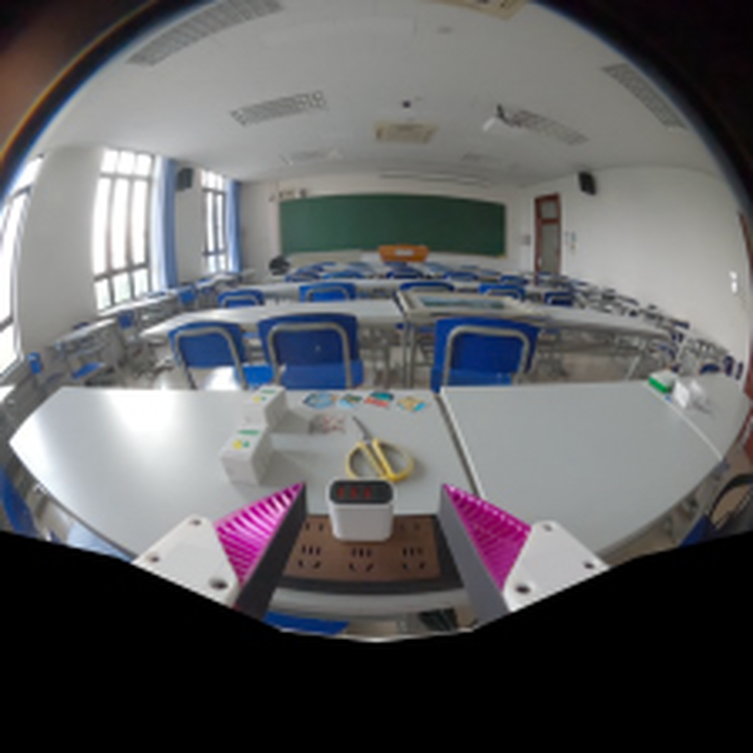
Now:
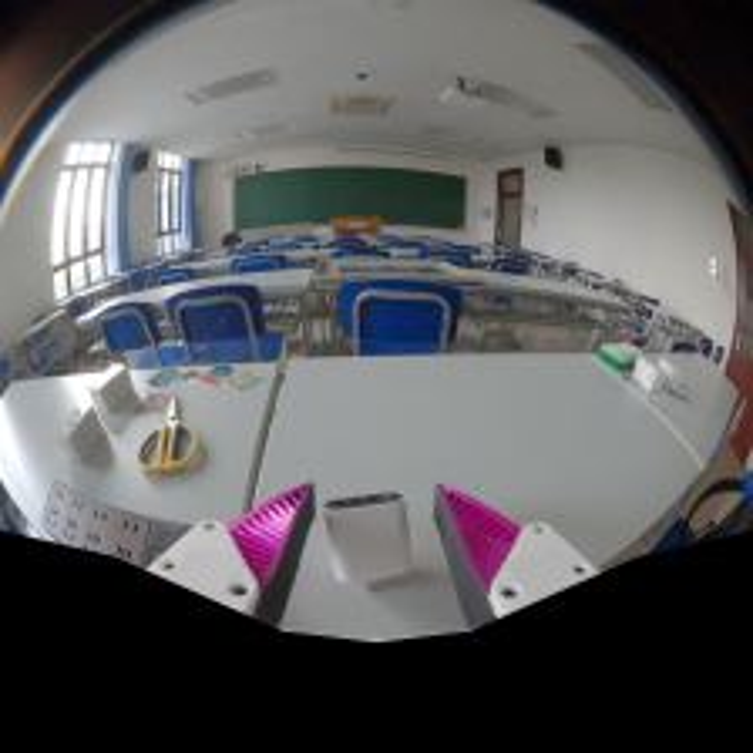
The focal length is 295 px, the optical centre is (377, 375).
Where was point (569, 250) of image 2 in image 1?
[606, 276]
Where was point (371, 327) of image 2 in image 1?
[461, 359]
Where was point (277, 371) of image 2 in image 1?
[434, 397]
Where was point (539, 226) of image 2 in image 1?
[577, 253]
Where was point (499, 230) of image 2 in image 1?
[539, 257]
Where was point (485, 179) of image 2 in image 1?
[523, 206]
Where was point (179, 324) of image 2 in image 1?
[271, 347]
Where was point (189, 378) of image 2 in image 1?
[352, 401]
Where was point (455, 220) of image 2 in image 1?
[496, 247]
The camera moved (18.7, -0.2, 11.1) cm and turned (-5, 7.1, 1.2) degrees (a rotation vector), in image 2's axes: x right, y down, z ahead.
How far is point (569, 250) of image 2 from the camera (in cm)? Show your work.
In image 1: (606, 276)
Lens distortion: too large to triangulate
Depth by eye ≈ 400.4 cm
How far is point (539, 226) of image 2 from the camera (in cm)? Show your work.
In image 1: (577, 253)
Lens distortion: too large to triangulate
Depth by eye ≈ 466.3 cm
